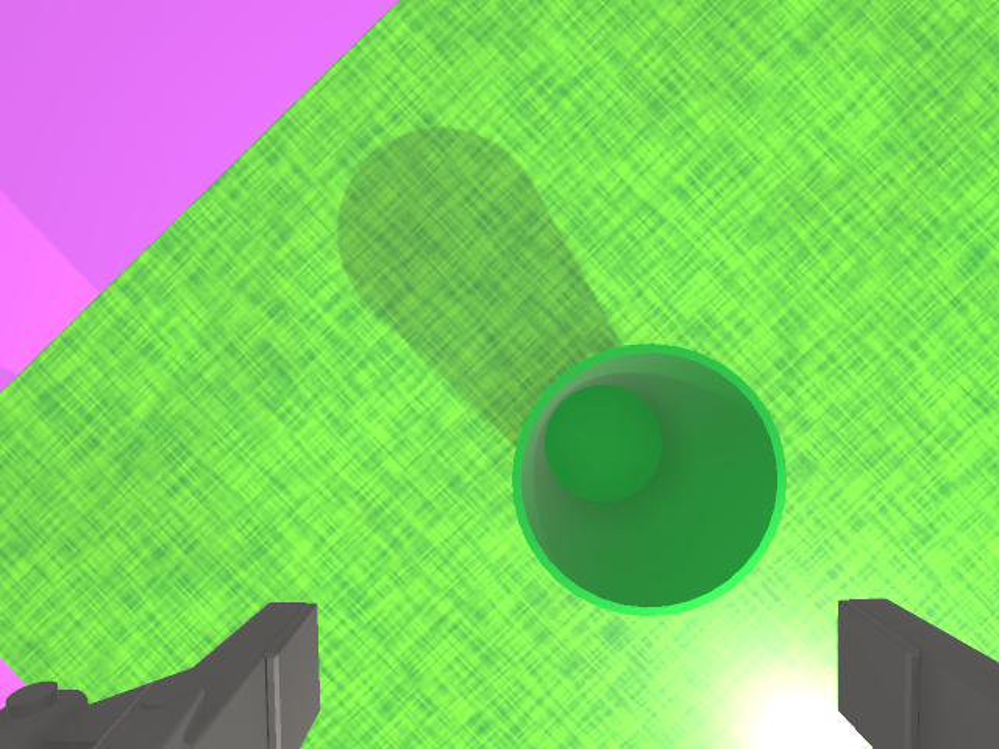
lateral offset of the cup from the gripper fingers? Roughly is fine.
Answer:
For the cup: 0.06 metres right.
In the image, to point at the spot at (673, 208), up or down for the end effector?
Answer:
That's a move up.
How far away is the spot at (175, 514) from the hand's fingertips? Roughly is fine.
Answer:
roughly 0.25 metres
